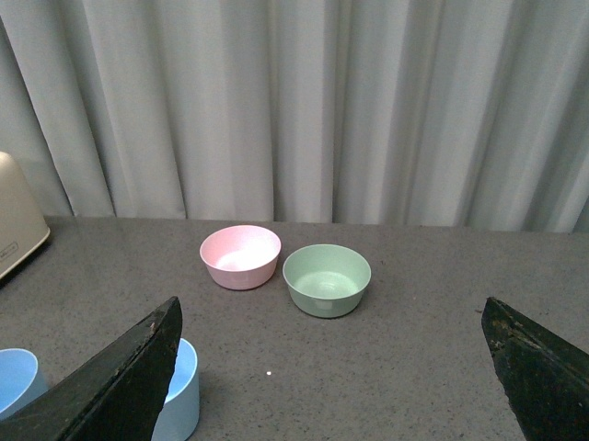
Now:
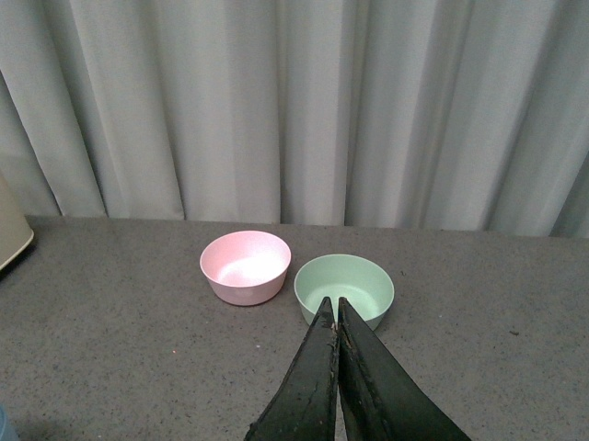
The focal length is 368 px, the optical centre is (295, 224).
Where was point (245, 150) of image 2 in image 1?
[240, 153]
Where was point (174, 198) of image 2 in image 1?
[176, 199]
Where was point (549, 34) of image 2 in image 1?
[506, 50]
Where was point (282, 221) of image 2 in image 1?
[275, 219]
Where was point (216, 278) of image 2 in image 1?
[214, 265]
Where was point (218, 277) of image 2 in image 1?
[216, 264]
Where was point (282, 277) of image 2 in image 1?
[273, 264]
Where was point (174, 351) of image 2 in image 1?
hidden
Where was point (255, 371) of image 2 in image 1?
[247, 342]
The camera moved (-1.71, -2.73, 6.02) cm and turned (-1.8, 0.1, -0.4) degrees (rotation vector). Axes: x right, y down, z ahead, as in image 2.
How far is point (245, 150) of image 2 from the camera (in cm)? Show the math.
Match in image 1: (240, 153)
Lens distortion: small
Corrected for the turn = (240, 153) rotated by (1.8, -0.1, 0.4) degrees = (240, 141)
Disparity in y = 141 − 150 = -9 px, too small to triangulate
Depth by eye ≈ 57.4 cm
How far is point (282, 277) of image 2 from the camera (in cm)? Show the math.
Match in image 1: (273, 264)
Lens distortion: small
Corrected for the turn = (273, 264) rotated by (1.8, -0.1, 0.4) degrees = (272, 252)
Disparity in y = 252 − 277 = -25 px
Pixels from centre = 252 − 224 = 28 px
Depth = (focal length × move down − pixels from centre × move ahead) / disparity = (368 × (-2.73) − 28 × 6.02) / (-25) = (-1004.64 − 168.56) / (-25) = -1173.2 / (-25) = 46.9 cm
